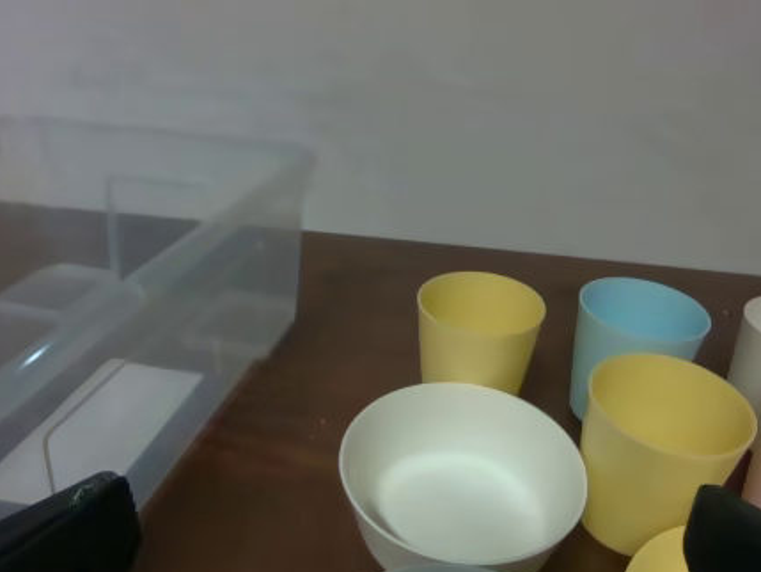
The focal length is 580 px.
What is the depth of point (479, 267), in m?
0.570
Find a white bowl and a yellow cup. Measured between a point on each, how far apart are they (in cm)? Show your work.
White bowl: at (462, 460), depth: about 33.4 cm
Yellow cup: at (481, 309), depth: about 37.8 cm
Offset in the image plane: about 9.0 cm
Depth offset = 37.8 - 33.4 = 4.4 cm
Straight-line distance = sqrt(offset in the image plane^2 + depth offset^2) = sqrt(9.0^2 + 4.4^2) = 10.0 cm
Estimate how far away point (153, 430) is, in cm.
29.6
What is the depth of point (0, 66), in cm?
58.4
